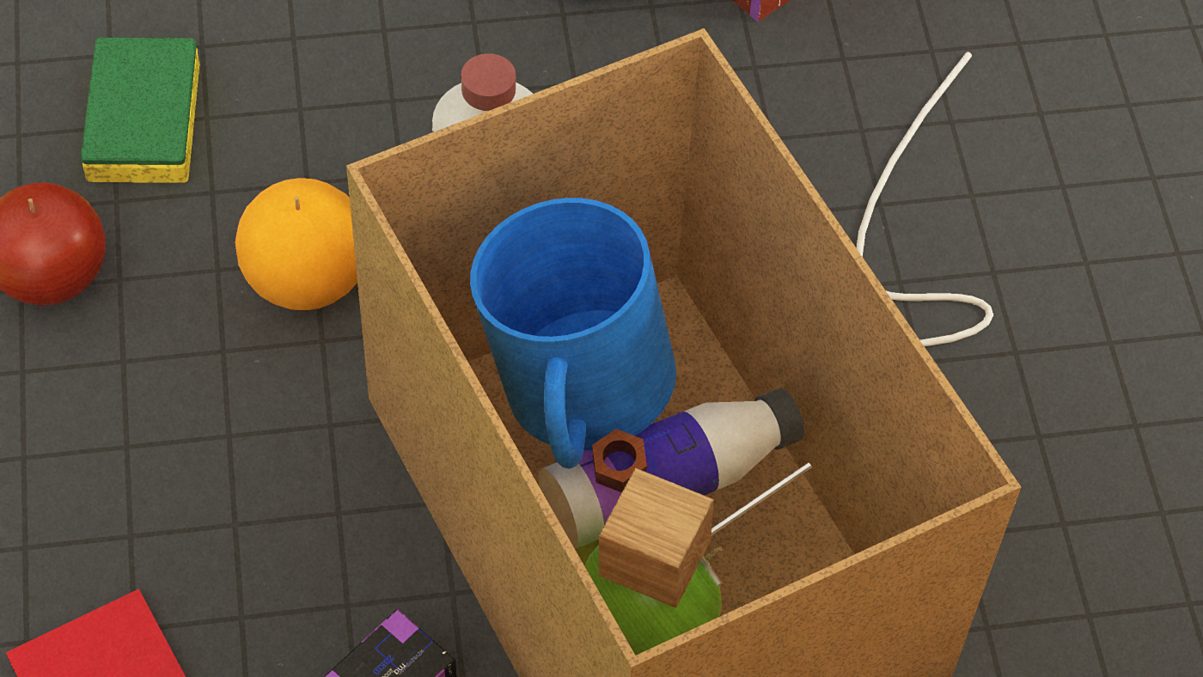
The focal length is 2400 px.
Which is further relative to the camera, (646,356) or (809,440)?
(809,440)

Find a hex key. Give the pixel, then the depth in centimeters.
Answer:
(703,559), 118.4 centimeters

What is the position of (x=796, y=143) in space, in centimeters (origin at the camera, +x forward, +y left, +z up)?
(146.7, -12.0, 12.0)

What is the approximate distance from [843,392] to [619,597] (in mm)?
165

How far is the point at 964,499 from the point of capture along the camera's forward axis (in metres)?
1.14

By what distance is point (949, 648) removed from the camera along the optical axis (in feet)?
4.00

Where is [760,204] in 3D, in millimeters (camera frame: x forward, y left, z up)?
(1239, -82, 69)

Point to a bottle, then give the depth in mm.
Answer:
(678, 456), 1216 mm

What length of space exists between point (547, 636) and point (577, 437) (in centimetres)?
10.0

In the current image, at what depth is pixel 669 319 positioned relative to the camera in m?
1.39

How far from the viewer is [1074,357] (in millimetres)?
1389

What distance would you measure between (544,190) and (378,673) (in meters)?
0.27

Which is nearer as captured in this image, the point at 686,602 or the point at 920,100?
the point at 686,602

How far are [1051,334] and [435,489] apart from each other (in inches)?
14.90

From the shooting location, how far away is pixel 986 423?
1.36 metres

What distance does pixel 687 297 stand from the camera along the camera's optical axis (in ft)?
4.59

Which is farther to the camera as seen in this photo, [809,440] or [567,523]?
[809,440]

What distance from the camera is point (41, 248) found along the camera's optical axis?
4.386 feet

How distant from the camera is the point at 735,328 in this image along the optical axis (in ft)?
4.43
